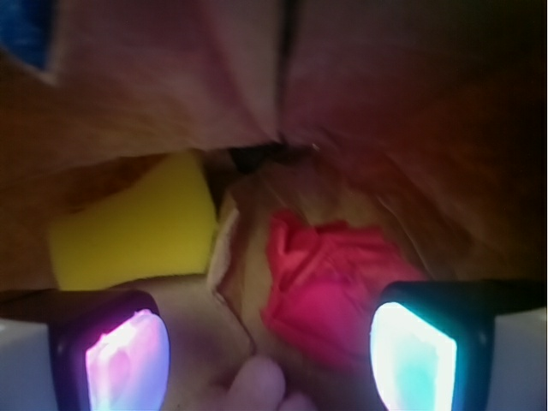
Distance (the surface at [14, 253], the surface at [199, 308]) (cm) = 7.3
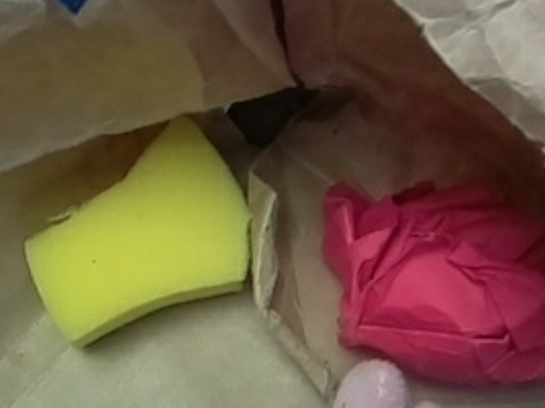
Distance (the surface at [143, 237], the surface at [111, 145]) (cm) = 2.6
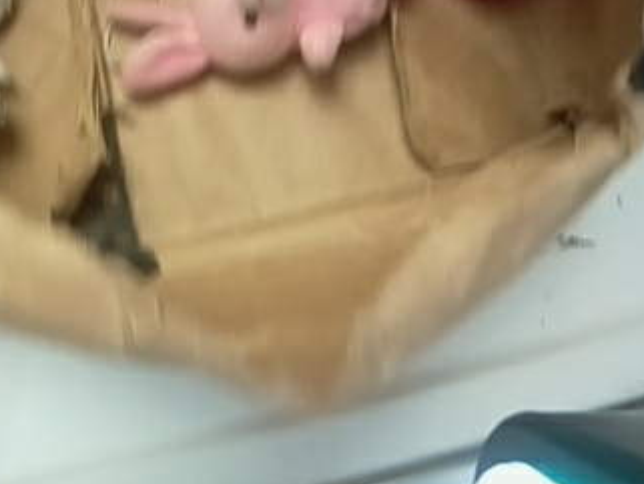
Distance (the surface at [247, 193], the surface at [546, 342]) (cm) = 12.0
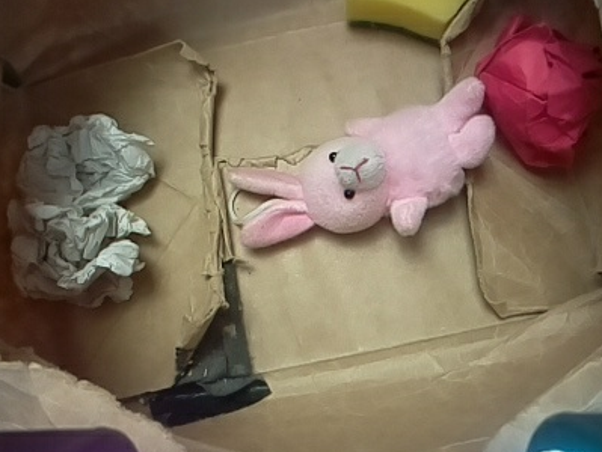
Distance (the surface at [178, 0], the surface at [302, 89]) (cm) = 7.1
